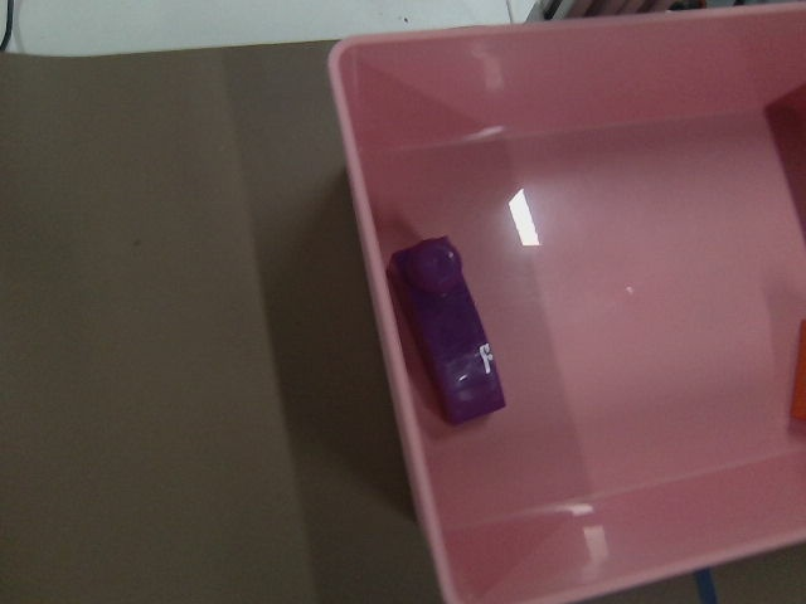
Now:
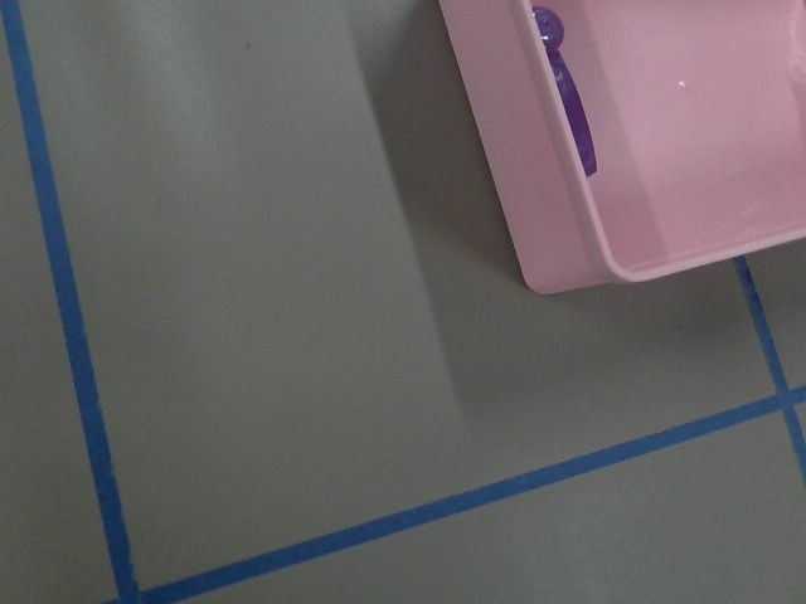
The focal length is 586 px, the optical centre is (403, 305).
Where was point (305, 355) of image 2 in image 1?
out of view
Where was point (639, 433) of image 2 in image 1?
out of view
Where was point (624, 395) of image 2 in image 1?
out of view
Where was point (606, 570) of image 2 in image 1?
out of view
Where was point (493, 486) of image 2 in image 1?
out of view
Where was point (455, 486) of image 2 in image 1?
out of view
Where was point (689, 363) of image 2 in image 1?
out of view
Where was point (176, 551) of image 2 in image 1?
out of view
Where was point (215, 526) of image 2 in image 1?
out of view
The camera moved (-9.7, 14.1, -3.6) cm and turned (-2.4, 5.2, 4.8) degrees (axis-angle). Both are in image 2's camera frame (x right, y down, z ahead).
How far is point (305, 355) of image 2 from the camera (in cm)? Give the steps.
Match in image 1: out of view, so can't triangulate
Depth by eye ≈ 31.8 cm
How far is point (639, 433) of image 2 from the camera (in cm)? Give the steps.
Match in image 1: out of view, so can't triangulate
Depth by eye ≈ 35.3 cm
